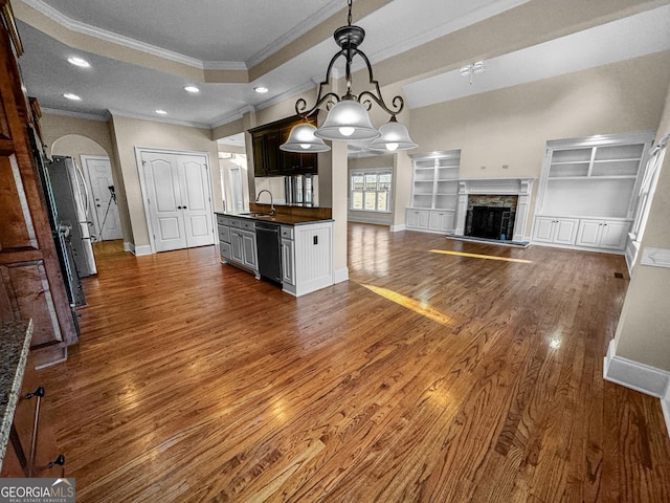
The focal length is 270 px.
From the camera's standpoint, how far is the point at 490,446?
1446 millimetres

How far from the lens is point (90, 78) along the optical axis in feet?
11.5

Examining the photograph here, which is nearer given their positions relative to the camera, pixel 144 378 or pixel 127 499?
pixel 127 499

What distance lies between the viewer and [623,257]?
543 cm

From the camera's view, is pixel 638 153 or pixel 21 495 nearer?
pixel 21 495

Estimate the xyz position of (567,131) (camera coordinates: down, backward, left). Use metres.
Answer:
(-2.65, -5.96, -5.15)

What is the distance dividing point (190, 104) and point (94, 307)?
3516 mm

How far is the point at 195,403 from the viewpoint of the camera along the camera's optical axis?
1.73m

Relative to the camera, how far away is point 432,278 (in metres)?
4.14

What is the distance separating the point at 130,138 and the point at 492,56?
6.05 meters

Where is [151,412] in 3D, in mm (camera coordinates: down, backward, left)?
(996, -1668, 1138)

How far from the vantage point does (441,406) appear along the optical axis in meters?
1.72

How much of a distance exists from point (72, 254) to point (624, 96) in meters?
9.53

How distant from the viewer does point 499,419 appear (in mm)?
1615

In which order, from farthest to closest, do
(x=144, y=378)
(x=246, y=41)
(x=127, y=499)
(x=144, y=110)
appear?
(x=144, y=110)
(x=246, y=41)
(x=144, y=378)
(x=127, y=499)

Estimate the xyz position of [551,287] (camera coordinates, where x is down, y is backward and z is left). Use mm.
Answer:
(503, -3752, -3013)

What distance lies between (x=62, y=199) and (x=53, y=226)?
1930 mm

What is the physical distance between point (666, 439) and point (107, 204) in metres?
9.74

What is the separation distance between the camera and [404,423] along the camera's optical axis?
1591 mm

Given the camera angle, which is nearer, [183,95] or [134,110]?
[183,95]

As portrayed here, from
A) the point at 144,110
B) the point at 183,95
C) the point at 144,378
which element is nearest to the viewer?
the point at 144,378

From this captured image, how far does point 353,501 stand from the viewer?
1.20m

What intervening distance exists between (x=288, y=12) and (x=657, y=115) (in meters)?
6.99
